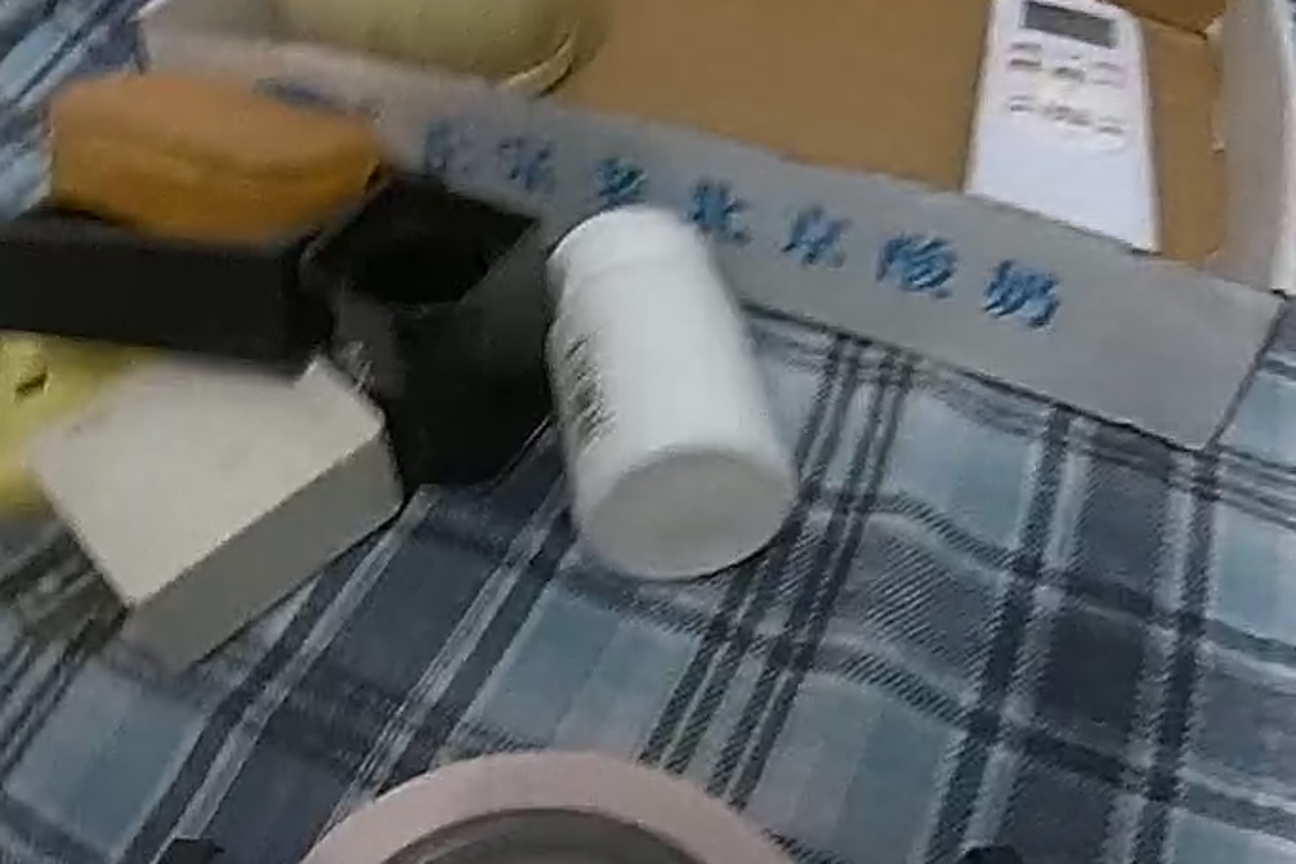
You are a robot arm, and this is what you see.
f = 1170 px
Is the white pill bottle under 0.02 m wide? Write 1 for yes and 0 for no.
0
Tell me whether the shallow cardboard box at pixel (770, 78) has to head closer to the camera or farther from the camera to reach the white pill bottle.
Closer.
The white pill bottle remains still. In the picture, must the shallow cardboard box at pixel (770, 78) travel down or up to get to it?
Down.
